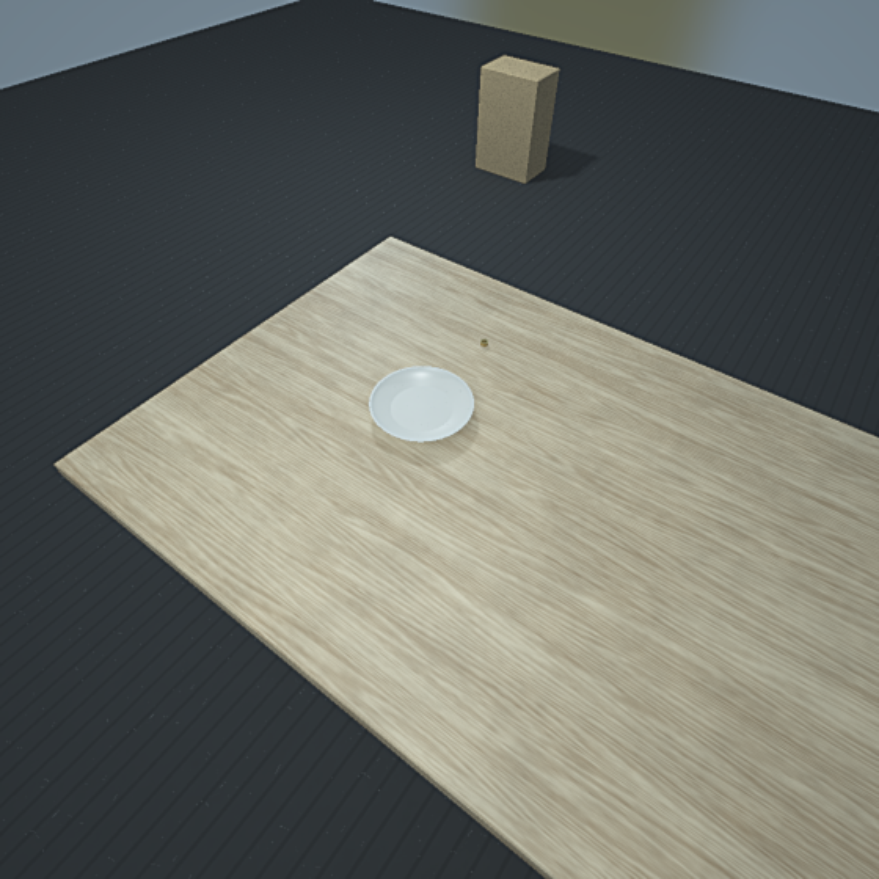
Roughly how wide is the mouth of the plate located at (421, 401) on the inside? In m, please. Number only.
0.15
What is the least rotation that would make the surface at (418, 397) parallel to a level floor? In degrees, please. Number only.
0
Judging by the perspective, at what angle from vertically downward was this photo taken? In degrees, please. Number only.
41
